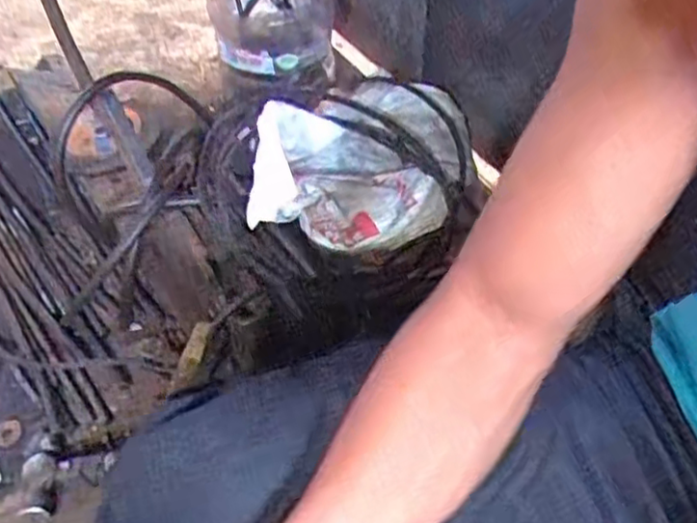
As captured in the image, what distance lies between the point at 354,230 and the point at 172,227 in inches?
10.51

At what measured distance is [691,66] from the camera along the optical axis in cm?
25.1

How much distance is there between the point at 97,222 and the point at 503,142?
75.2 centimetres

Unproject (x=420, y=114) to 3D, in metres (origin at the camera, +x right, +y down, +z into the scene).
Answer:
(0.121, -0.245, 1.120)

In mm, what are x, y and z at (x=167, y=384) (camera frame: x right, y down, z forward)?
(-259, 176, 977)

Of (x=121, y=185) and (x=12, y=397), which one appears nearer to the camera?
(x=12, y=397)

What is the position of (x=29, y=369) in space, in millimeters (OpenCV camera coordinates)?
(-475, 160, 1026)

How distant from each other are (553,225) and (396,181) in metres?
0.63

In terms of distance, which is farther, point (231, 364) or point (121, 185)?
point (121, 185)

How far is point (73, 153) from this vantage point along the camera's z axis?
3.935ft

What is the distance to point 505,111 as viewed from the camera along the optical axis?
1.22 m

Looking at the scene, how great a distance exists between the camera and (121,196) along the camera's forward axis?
1.22 m

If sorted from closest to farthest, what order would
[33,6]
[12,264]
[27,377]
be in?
[27,377] < [12,264] < [33,6]

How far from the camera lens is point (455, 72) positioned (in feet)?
3.86

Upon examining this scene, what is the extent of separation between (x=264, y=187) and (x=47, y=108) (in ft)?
2.77

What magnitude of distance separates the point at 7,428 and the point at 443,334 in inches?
33.54

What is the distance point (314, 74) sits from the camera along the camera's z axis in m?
1.34

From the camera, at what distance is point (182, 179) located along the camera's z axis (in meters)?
1.10

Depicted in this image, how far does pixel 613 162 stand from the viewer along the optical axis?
282 millimetres

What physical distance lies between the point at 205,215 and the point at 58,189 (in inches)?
16.01

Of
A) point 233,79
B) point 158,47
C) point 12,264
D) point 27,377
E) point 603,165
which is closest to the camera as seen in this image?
point 603,165

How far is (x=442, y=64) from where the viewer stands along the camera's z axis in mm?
1180

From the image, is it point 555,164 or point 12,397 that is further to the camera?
point 12,397
